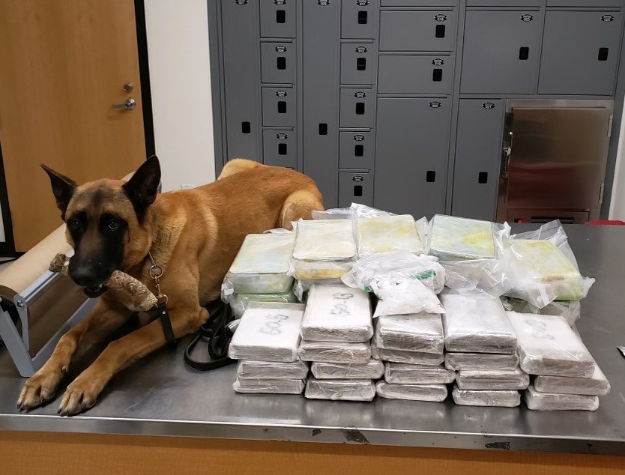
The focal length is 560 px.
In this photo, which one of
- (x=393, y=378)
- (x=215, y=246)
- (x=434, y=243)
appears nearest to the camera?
(x=393, y=378)

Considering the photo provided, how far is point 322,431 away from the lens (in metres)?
1.05

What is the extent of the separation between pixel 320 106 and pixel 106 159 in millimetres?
1589

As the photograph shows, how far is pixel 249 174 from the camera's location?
2.05 meters

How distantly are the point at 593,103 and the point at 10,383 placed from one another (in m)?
3.86

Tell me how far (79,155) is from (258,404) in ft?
11.3

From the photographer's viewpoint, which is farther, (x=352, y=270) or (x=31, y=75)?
(x=31, y=75)

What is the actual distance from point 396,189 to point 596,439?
312 cm

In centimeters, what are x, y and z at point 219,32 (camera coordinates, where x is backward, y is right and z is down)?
(-386, -64, -141)

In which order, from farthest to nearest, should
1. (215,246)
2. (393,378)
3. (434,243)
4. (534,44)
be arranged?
(534,44)
(215,246)
(434,243)
(393,378)

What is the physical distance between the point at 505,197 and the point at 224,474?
3371 mm

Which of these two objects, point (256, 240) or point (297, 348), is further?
point (256, 240)

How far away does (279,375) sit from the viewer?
1129 millimetres

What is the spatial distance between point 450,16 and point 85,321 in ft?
10.6

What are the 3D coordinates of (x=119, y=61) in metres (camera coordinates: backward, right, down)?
(-3.89, -1.34, -1.22)

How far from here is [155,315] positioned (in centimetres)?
142

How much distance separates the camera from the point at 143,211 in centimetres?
135

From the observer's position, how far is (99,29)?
12.5 feet

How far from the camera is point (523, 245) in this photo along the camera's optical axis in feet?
4.87

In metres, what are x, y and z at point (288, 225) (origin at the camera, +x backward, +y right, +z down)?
(-1.96, -0.08, -0.04)

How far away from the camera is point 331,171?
4059mm

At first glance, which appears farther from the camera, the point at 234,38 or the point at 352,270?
the point at 234,38

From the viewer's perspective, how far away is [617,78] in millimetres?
3768
